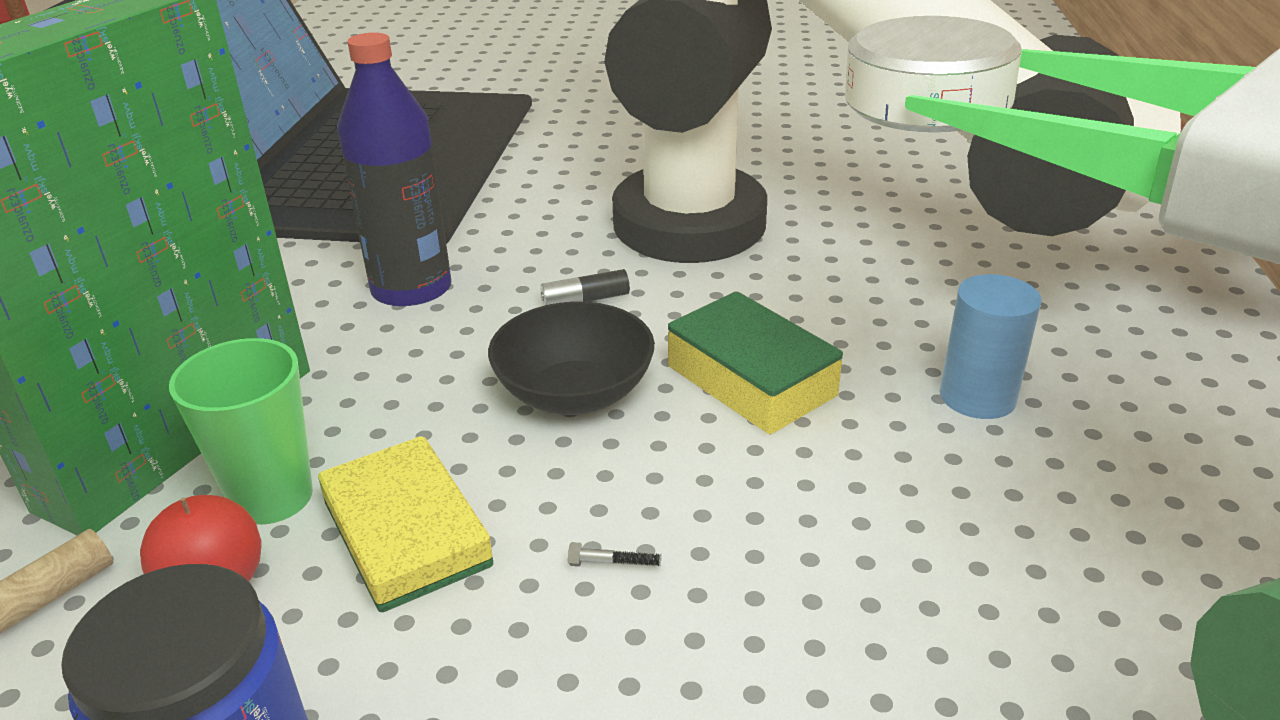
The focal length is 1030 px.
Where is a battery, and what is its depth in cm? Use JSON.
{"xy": [586, 288], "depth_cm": 83.1}
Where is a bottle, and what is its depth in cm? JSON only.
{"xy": [392, 180], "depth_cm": 78.2}
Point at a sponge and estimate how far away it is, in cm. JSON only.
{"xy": [754, 361], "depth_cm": 70.5}
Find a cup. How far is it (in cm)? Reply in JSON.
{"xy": [252, 432], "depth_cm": 59.2}
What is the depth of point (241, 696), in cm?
40.8
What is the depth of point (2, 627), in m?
0.566
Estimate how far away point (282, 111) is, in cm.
109.8
